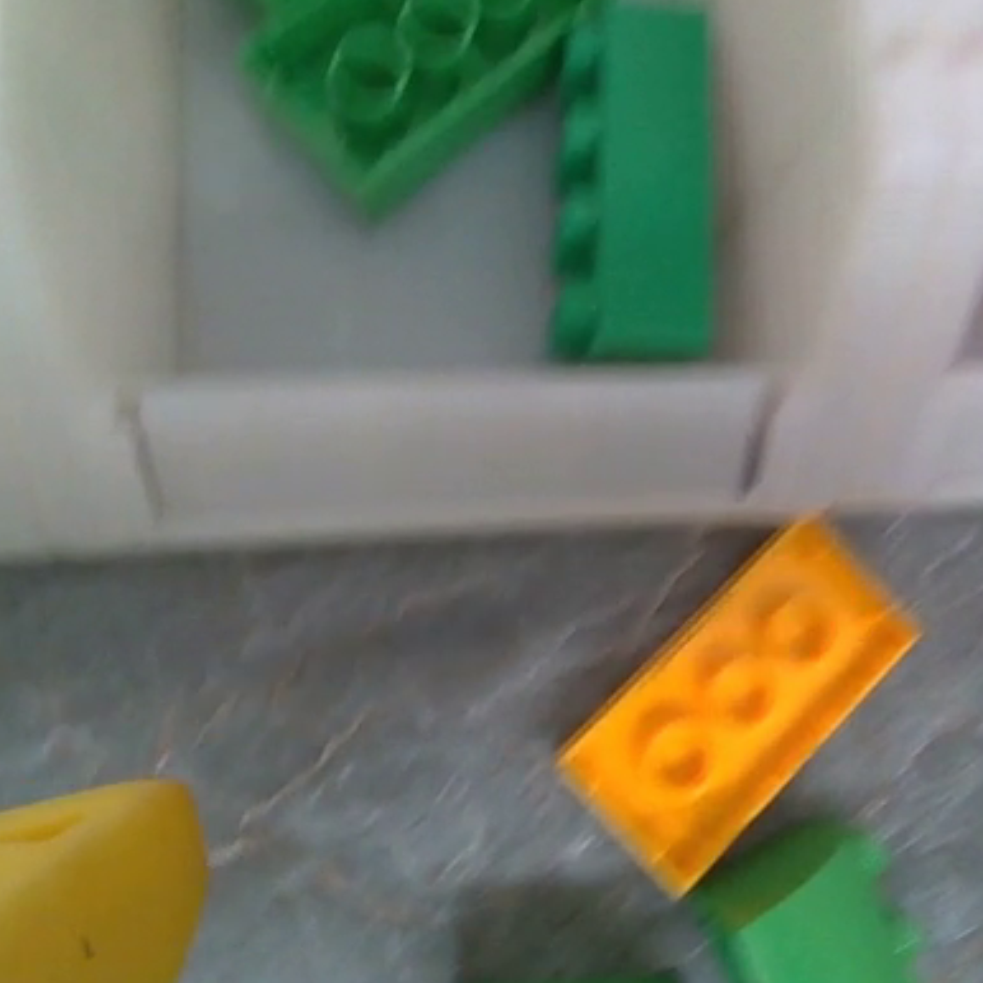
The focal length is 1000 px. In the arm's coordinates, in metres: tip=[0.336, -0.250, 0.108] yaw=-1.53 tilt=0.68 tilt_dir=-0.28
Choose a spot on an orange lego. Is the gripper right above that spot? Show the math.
Orange lego: pixel (688, 752)
Going straight down, the gripper lands at: (528, 748)
Error right in the picture ≈ 0.027 m
Error up in the picture ≈ 0.000 m
Picture right, in the arm's axes = (cos(yaw), sin(yaw)) = (cos(-1.53), sin(-1.53)) = (0.041, -0.999)
Picture up, in the arm's axes = (-sin(yaw), cos(yaw)) = (0.999, 0.041)
Move = error right · picture right + error up · picture up = 0.027 · (0.041, -0.999) + 0.000 · (0.999, 0.041) = (0.001, -0.027) m
Target = tip + move = (0.336, -0.250) + (0.001, -0.027) = (0.337, -0.277) m
Distance to move = √(0.001² + (-0.027)²) = 0.027 m
Lined up (within 0.02 m)? 0.027 ≥ 0.02, so no
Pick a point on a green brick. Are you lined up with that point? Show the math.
Green brick: pixel (429, 36)
Going straight down, the gripper lands at: (528, 748)
Error right in the picture ≈ -0.022 m
Error up in the picture ≈ 0.125 m
Picture right, in the arm's axes = (cos(yaw), sin(yaw)) = (cos(-1.53), sin(-1.53)) = (0.041, -0.999)
Picture up, in the arm's axes = (-sin(yaw), cos(yaw)) = (0.999, 0.041)
Move = error right · picture right + error up · picture up = -0.022 · (0.041, -0.999) + 0.125 · (0.999, 0.041) = (0.124, 0.027) m
Target = tip + move = (0.336, -0.250) + (0.124, 0.027) = (0.460, -0.223) m
Distance to move = √(0.124² + 0.027²) = 0.127 m
Lined up (within 0.02 m)? 0.127 ≥ 0.02, so no
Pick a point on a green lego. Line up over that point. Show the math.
Green lego: pixel (637, 133)
Going straight down, the gripper lands at: (528, 748)
Error right in the picture ≈ 0.014 m
Error up in the picture ≈ 0.105 m
Picture right, in the arm's axes = (cos(yaw), sin(yaw)) = (cos(-1.53), sin(-1.53)) = (0.041, -0.999)
Picture up, in the arm's axes = (-sin(yaw), cos(yaw)) = (0.999, 0.041)
Move = error right · picture right + error up · picture up = 0.014 · (0.041, -0.999) + 0.105 · (0.999, 0.041) = (0.105, -0.010) m
Target = tip + move = (0.336, -0.250) + (0.105, -0.010) = (0.441, -0.260) m
Distance to move = √(0.105² + (-0.010)²) = 0.105 m
Lined up already (within 0.02 m)? 0.105 ≥ 0.02, so no
